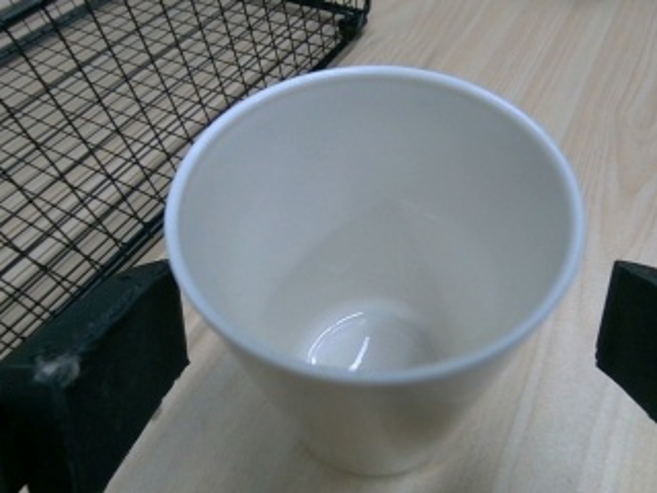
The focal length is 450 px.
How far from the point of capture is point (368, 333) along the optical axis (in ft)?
0.56

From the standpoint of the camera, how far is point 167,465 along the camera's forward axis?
0.494 feet

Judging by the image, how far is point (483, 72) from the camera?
0.26 metres

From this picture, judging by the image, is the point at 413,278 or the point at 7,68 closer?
the point at 413,278

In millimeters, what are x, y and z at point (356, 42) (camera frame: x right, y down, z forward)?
(19, -135, 293)

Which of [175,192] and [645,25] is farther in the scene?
[645,25]

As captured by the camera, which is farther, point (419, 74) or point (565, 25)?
point (565, 25)

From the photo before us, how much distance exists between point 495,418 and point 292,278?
0.08 meters

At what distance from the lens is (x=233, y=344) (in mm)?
66

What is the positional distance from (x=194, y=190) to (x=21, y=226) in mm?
178

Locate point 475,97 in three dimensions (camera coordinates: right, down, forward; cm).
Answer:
(3.2, -3.2, 9.4)

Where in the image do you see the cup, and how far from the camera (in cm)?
(374, 268), 15.4 cm

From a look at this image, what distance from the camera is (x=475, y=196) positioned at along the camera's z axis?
108 millimetres

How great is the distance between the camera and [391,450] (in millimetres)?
101

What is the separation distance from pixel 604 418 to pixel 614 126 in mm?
157

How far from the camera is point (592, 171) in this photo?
209mm

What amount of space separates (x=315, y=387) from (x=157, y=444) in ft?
0.38

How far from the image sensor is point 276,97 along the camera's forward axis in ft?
0.32

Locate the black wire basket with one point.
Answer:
[60, 132]
